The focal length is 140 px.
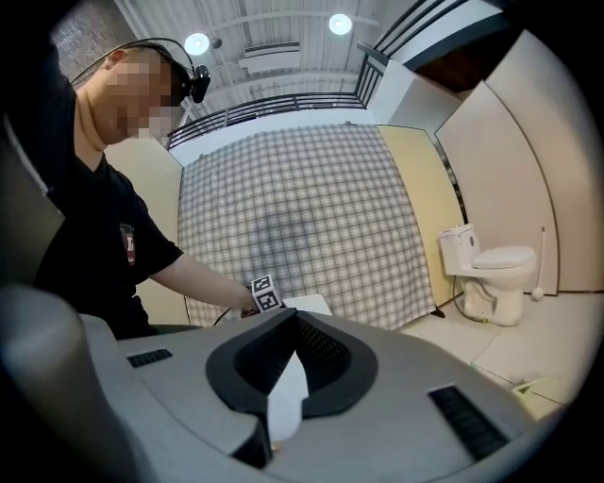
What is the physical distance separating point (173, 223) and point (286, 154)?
1.089 m

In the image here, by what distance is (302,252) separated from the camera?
0.876 meters

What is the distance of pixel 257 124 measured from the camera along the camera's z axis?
6.254ft

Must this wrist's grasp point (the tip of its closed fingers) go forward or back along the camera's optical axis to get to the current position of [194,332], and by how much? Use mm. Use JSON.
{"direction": "back", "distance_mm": 47}

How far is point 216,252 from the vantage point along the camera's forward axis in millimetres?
928

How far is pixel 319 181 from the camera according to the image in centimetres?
95.3

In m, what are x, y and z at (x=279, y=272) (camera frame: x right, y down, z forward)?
(-0.124, 0.198, 0.858)

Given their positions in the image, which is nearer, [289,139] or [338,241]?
[338,241]

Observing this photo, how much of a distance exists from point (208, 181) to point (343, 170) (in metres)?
1.096

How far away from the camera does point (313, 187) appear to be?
0.944 meters

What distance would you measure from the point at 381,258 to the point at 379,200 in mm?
417

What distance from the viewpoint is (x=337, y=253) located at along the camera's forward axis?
2.885 feet

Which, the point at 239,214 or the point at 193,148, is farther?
the point at 193,148

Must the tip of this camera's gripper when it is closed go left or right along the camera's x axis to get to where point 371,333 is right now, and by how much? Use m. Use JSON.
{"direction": "right", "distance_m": 0.047}

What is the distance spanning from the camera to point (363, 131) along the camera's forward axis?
104.6cm

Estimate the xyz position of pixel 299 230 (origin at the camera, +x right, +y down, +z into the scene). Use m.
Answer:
(-0.003, -0.059, 0.896)

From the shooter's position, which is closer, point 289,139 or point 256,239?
point 256,239

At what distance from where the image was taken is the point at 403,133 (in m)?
1.062

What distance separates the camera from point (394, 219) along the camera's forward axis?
0.922 meters

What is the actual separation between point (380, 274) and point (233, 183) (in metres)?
1.233

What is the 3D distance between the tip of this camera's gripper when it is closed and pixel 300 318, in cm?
1.4

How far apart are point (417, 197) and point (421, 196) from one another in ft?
0.166

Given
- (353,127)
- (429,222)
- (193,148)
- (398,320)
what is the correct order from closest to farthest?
(398,320)
(429,222)
(353,127)
(193,148)

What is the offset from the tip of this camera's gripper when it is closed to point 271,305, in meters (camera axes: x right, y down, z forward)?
(-0.074, 0.131, 0.270)

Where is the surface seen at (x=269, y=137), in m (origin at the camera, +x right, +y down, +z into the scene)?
(-0.251, -0.845, 1.010)

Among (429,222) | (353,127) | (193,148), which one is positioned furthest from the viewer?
(193,148)

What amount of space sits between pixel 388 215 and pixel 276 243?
814 mm
